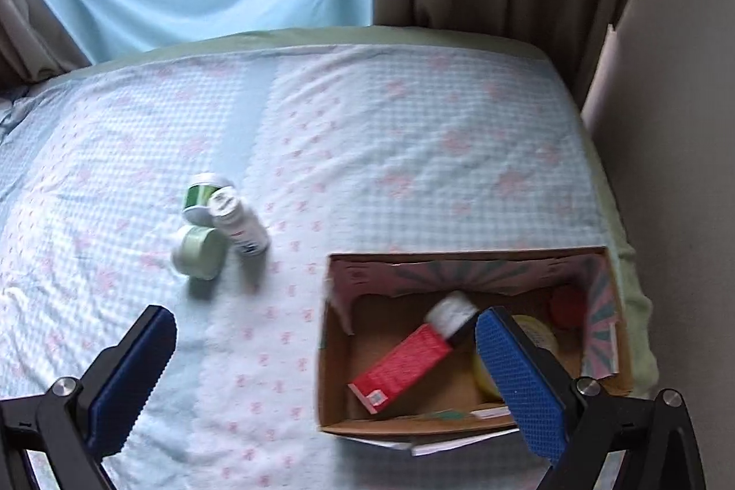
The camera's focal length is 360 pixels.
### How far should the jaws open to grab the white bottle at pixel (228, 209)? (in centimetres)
Around 4.4 cm.

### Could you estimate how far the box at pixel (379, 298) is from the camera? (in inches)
Around 16.2 in.

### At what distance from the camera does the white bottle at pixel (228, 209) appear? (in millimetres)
Around 394 mm.

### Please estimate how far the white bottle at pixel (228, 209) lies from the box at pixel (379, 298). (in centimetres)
Around 20.5 cm.

